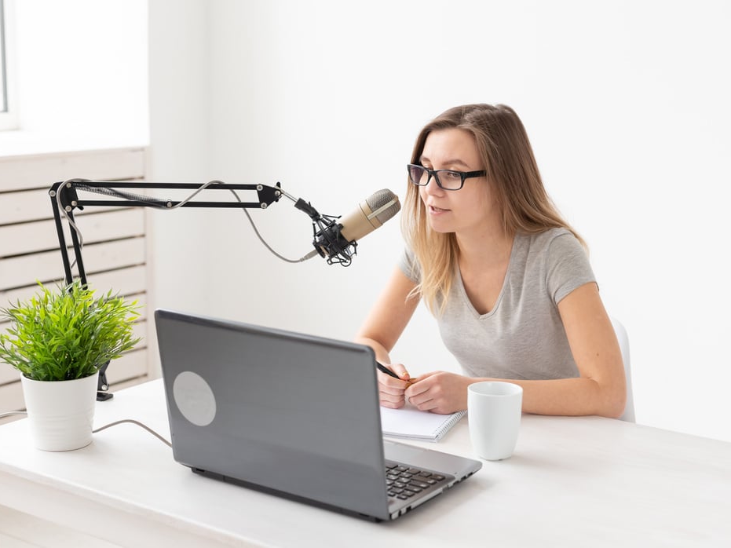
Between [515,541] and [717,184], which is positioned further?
[717,184]

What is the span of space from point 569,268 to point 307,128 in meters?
1.82

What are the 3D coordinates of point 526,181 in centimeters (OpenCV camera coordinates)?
(34, -20, 209)

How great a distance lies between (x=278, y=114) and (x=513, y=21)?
1.01 m

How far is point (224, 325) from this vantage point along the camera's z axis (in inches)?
53.8

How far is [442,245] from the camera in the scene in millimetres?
2156

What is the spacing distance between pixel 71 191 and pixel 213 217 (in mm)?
2180

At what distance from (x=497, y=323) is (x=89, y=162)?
1731 mm

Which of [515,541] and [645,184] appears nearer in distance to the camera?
[515,541]

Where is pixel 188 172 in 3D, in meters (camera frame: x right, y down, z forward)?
(-0.67, -0.39, 3.78)

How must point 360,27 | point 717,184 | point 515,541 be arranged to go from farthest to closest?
point 360,27 > point 717,184 > point 515,541

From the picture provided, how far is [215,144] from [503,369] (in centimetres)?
206

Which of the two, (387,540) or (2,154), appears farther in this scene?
(2,154)

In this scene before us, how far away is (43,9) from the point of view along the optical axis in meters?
3.65

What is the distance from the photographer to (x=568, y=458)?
1.55m

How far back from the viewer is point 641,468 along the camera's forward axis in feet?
4.96

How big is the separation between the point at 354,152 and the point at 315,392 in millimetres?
2280

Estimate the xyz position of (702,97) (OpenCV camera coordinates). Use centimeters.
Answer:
(97, -51, 284)

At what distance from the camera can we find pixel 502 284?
2111mm

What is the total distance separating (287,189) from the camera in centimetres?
377

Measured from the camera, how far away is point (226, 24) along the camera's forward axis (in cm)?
374

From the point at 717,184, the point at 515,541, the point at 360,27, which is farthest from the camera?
the point at 360,27

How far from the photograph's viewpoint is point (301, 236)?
12.2 feet
